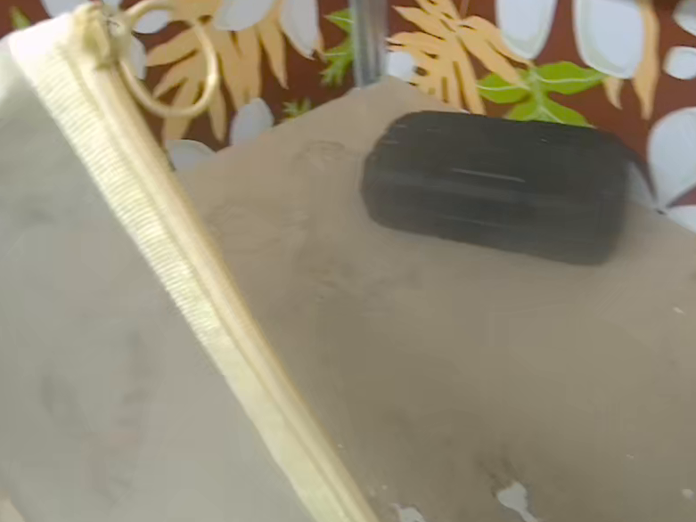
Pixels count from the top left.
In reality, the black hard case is 14 centimetres wide.
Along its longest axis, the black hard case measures 25 centimetres.
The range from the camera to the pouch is 14 centimetres.
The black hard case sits 55 centimetres from the camera.
